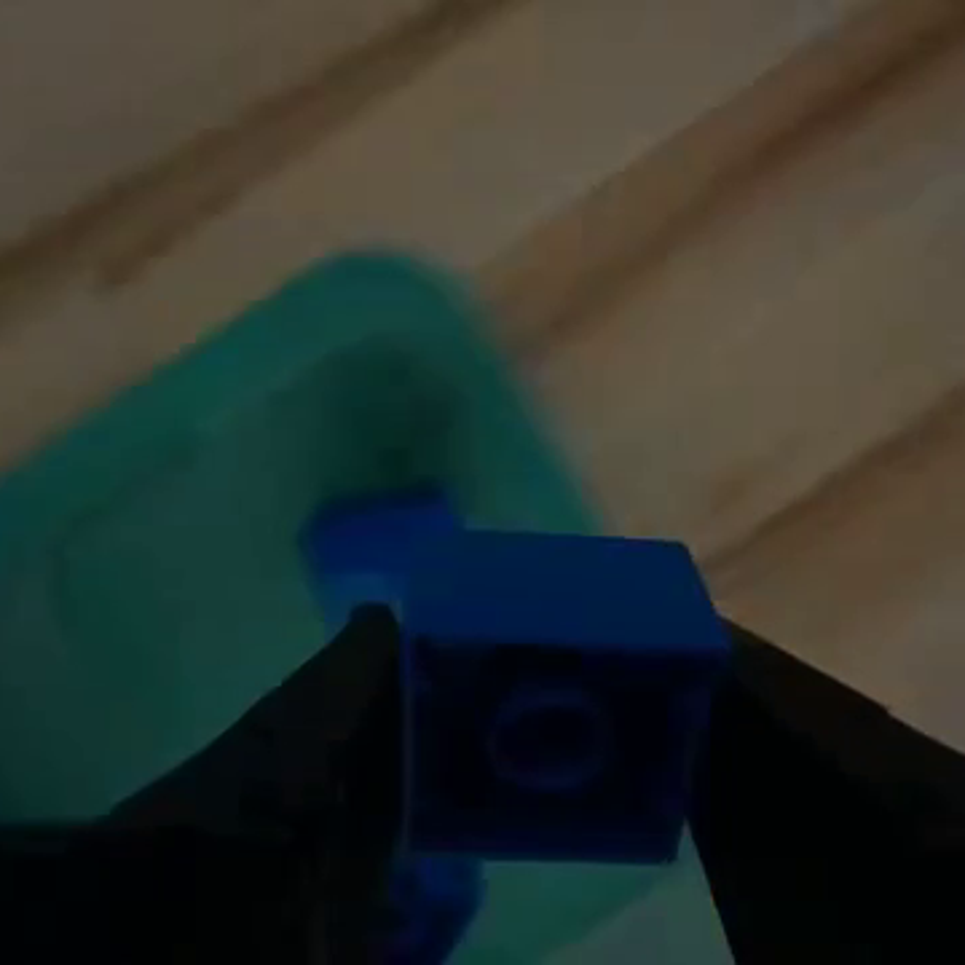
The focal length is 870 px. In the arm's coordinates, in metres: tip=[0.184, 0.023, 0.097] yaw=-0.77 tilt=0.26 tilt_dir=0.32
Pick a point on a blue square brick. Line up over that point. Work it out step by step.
Blue square brick: pixel (553, 690)
Where the gripper would land: (539, 642)
Error right in the image ≈ -0.004 m
Error up in the image ≈ 0.004 m
Image right, in the arm's axes = (cos(yaw), sin(yaw)) = (cos(-0.77), sin(-0.77)) = (0.718, -0.696)
Image up, in the arm's axes = (-sin(yaw), cos(yaw)) = (0.696, 0.718)
Move = error right × image right + error up × image up = -0.004 × (0.718, -0.696) + 0.004 × (0.696, 0.718) = (0.000, 0.006) m
New position = tip + move = (0.184, 0.023) + (0.000, 0.006) = (0.184, 0.029) m
Distance to move = √(0.000² + 0.006²) = 0.006 m
Lined up already (within 0.02 m)? 0.006 < 0.02, so yes
